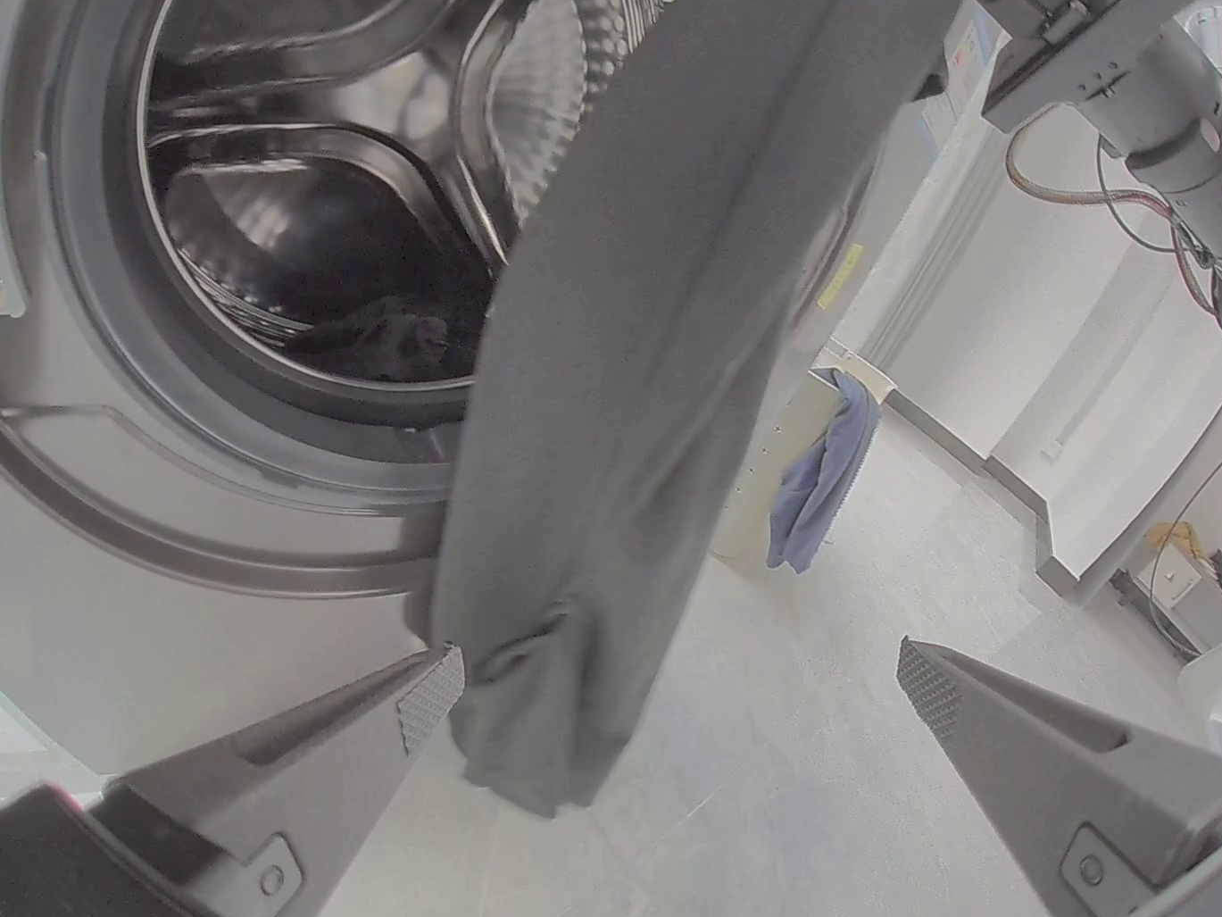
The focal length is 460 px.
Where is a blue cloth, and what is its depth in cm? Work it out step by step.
Location: (817, 484)
Edge pixels: (791, 464), (852, 483)
Span in pixels = √((852 - 791)² + (483 - 464)²) = 64 px
Actual span ≈ 8.9 cm
Distance from the camera = focal length · actual span / span in pixels = 460 · 8.9 / 64 = 64.0 cm
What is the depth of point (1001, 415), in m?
1.897
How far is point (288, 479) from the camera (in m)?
0.166
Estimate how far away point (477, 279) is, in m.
0.473
